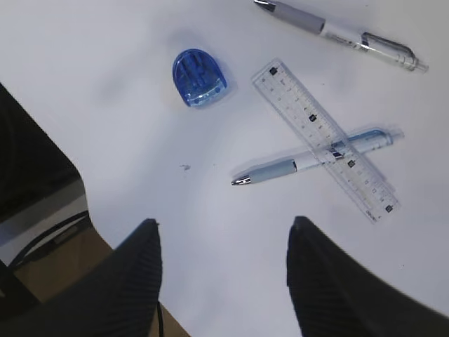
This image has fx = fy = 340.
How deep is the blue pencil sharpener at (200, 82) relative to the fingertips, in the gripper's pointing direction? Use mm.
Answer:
Around 160 mm.
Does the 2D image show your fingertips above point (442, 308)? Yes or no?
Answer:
Yes.
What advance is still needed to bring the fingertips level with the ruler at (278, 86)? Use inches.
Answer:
Around 7.0 in.
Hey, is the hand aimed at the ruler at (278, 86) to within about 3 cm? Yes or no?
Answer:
No.
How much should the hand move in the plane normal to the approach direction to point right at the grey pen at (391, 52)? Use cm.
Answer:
Right: 13.7 cm / up: 3.4 cm.
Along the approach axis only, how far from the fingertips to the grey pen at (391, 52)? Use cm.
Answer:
Around 17.8 cm.
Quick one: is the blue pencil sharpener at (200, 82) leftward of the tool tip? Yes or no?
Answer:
Yes.
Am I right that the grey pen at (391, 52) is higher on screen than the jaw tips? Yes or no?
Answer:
Yes.
